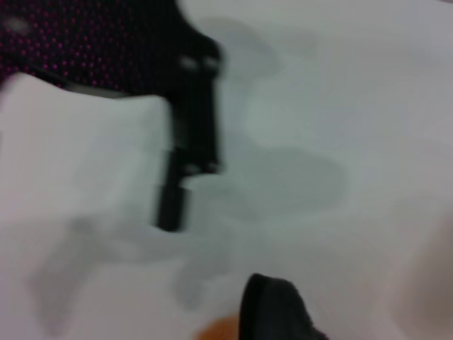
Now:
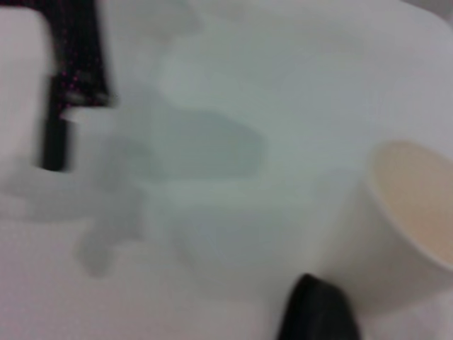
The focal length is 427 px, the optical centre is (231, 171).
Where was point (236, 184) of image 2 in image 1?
[332, 211]
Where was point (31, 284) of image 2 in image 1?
[167, 317]
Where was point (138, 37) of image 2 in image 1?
[223, 76]
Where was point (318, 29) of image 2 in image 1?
[389, 45]
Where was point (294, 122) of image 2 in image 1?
[380, 143]
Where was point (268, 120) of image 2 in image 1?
[354, 143]
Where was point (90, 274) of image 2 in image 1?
[215, 306]
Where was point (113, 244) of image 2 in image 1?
[230, 276]
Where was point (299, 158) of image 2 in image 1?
[389, 179]
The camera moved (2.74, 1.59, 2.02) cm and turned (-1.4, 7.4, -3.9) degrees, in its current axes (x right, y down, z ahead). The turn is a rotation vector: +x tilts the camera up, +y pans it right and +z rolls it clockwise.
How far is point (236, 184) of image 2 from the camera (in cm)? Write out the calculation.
Same point in image 1: (332, 211)
Lens distortion: small
Corrected for the turn = (332, 211) rotated by (1.4, -7.4, 3.9) degrees = (273, 205)
Parallax in x = 273 - 236 = 37 px
Pixels from centre = 273 - 231 = 42 px
Depth = (focal length · move right - pixels from centre · move ahead) / parallax = (427 · 2.74 - 42 · 2.02) / 37 = (1169.98 - 84.84) / 37 = 1085.14 / 37 = 29.3 cm
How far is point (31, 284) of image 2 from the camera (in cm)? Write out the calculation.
Same point in image 1: (167, 317)
Lens distortion: small
Corrected for the turn = (167, 317) rotated by (1.4, -7.4, 3.9) degrees = (100, 303)
Parallax in x = 100 - 31 = 69 px
Pixels from centre = 100 - 231 = -131 px
Depth = (focal length · move right - pixels from centre · move ahead) / parallax = (427 · 2.74 - (-131) · 2.02) / 69 = (1169.98 - (-264.62)) / 69 = 1434.6 / 69 = 20.8 cm
